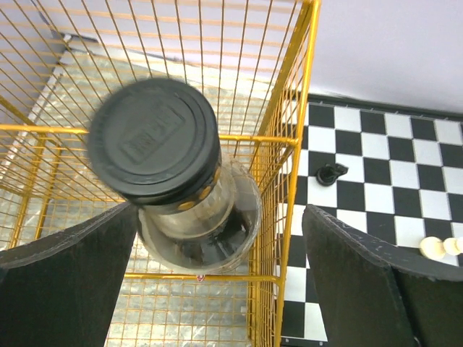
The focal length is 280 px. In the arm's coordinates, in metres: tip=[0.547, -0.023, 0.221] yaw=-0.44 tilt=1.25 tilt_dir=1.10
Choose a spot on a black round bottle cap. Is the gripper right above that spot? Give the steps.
Black round bottle cap: at (153, 144)
Spot straight below the gripper: (211, 249)
Error right in the image: about -0.019 m
Error up in the image: about -0.007 m (as if seen from straight overhead; perspective puts the point's pixel above the landing spot)
Image right, in the arm's axes = (cos(yaw), sin(yaw)) = (cos(-0.44), sin(-0.44)) = (0.905, -0.426)
Image up, in the arm's axes = (-sin(yaw), cos(yaw)) = (0.426, 0.905)
Move = error right * image right + error up * image up = -0.019 * (0.905, -0.426) + (-0.007) * (0.426, 0.905) = (-0.020, 0.002) m
Goal = tip + move = (0.547, -0.023) + (-0.020, 0.002) = (0.527, -0.021) m
Distance to move = sqrt((-0.020)^2 + 0.002^2) = 0.02010 m
Lined up (within 0.02 m)? 0.02010 >= 0.02, so no
